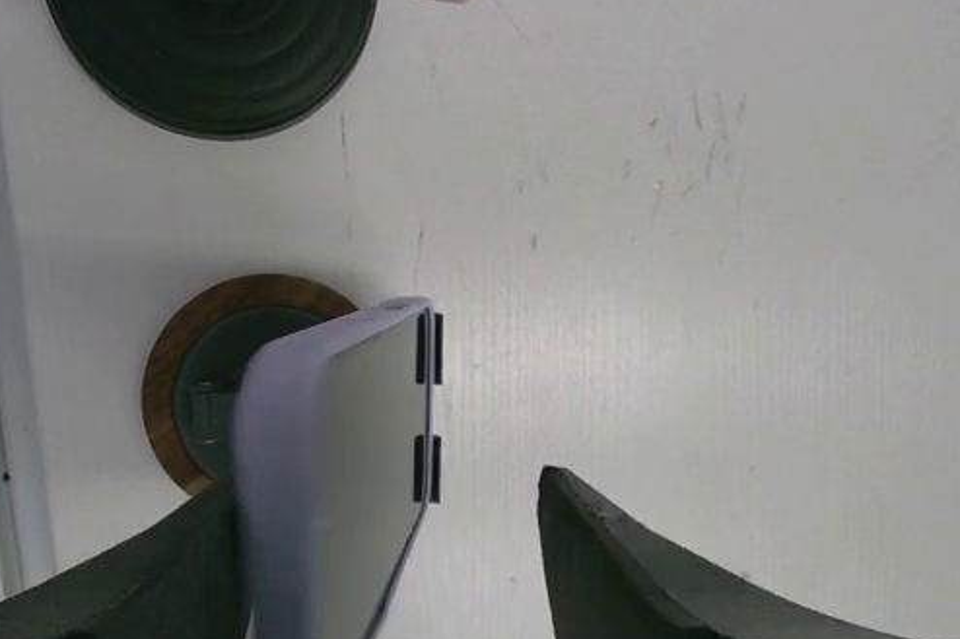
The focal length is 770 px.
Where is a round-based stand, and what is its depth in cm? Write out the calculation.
Location: (220, 26)
Edges: (59, 29), (370, 29)
Size in the image = 370 - 59 = 311 px
True size ~ 10.5 cm
Depth = focal length * true size / size in the image = 770 * 10.5 / 311 = 26.0 cm
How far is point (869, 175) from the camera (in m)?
0.33
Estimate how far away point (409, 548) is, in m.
0.31
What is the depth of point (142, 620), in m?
0.08
